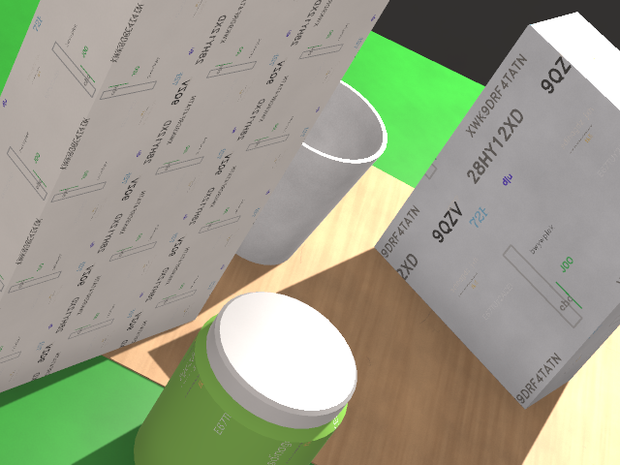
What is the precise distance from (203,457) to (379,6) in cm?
25.0

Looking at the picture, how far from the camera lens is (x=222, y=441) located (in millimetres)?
721

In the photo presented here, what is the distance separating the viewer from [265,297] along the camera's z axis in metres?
0.754

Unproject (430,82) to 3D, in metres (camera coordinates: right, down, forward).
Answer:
(0.104, -0.129, 1.216)

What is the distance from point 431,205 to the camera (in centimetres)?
97.4

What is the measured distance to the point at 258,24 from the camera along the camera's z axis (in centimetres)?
65.6

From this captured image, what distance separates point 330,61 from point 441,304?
0.303 meters

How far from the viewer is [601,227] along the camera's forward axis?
0.893 metres

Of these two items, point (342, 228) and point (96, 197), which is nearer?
point (96, 197)

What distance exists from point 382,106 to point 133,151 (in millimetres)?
511

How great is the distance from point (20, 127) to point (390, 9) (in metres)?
0.862

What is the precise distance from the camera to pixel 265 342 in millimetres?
730

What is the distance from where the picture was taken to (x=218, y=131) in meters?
0.711

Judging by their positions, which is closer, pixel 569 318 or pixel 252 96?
pixel 252 96

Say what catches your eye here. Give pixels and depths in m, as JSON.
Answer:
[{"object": "box", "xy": [525, 212], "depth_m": 0.926}]

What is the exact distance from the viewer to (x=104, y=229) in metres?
0.710

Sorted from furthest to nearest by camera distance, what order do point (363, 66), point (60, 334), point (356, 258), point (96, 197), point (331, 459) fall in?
point (363, 66), point (356, 258), point (331, 459), point (60, 334), point (96, 197)

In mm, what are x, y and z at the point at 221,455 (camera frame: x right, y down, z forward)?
(-46, 115, 727)
